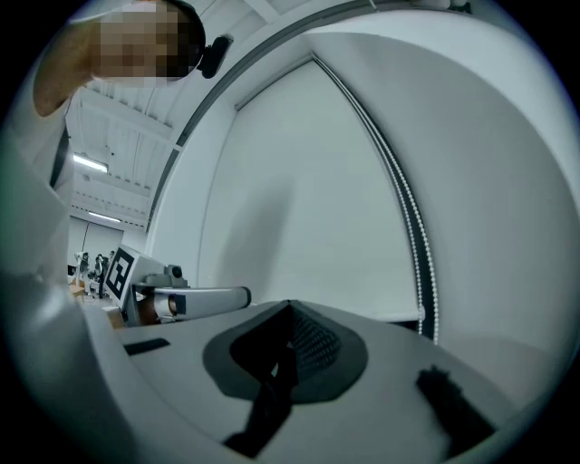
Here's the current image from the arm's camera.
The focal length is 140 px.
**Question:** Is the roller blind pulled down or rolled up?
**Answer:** Pulled down

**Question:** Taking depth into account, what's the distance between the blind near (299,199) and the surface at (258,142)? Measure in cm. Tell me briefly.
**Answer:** As the crow flies, the blind near (299,199) to the surface at (258,142) is 38.0 cm.

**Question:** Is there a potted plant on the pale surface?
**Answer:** No, there is no potted plant on it.

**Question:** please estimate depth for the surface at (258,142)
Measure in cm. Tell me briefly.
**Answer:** The range from the camera to the surface at (258,142) is 49.4 cm.

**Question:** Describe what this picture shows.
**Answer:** A fisheye view from a gripper over a pale surface with a dark mesh object on it, with a large white window covering behind and a person leaning in at the upper left.

